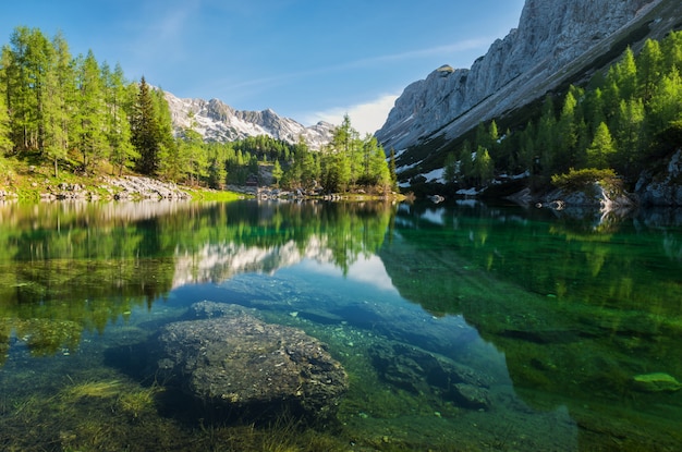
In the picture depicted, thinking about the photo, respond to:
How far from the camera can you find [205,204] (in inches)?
2488

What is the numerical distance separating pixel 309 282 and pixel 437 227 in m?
22.2

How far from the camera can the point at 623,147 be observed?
63656mm

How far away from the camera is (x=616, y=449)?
16.6 feet

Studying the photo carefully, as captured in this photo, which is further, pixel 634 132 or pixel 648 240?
pixel 634 132

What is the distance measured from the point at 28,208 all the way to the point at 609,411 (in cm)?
4776

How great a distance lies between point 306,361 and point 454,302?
633cm

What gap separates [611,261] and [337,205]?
49512mm

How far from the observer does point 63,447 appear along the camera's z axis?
477 centimetres

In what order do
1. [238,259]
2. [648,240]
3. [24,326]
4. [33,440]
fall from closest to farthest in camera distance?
1. [33,440]
2. [24,326]
3. [238,259]
4. [648,240]

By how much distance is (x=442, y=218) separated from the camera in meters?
43.4

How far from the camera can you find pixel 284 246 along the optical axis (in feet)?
72.6

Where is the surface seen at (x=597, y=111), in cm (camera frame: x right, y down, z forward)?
(5298, -2362, 7481)

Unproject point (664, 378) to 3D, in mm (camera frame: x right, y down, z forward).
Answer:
(6234, 2943, 6992)

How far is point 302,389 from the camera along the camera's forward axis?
6406 mm

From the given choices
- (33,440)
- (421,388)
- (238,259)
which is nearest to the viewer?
(33,440)

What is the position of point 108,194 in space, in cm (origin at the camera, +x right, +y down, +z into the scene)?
(-3691, -501, 5750)

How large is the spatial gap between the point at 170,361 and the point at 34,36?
75006 millimetres

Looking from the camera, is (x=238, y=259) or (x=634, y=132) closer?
(x=238, y=259)

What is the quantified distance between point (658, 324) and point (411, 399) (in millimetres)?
8087

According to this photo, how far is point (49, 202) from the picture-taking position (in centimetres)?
4709

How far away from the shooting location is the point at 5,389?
6066mm

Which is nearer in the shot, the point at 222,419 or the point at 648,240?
the point at 222,419
